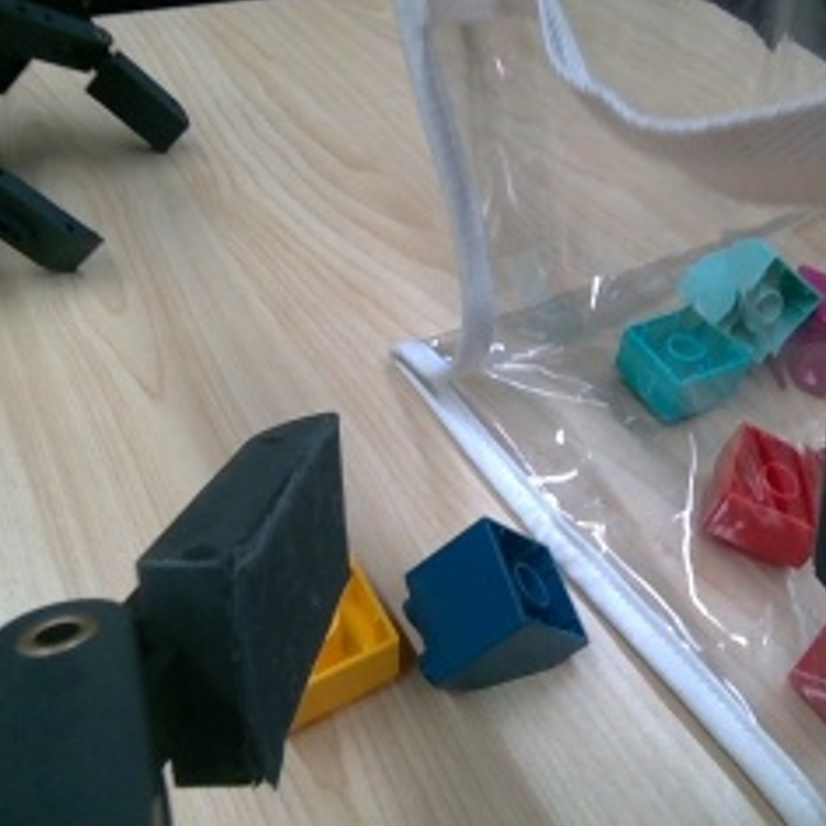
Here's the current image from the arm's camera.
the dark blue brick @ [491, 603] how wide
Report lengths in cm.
4.2 cm.

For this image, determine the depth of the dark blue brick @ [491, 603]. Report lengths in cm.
18.2 cm.

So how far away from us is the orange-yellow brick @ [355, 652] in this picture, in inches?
7.2 in.

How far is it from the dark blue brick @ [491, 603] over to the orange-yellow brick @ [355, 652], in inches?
1.4 in.

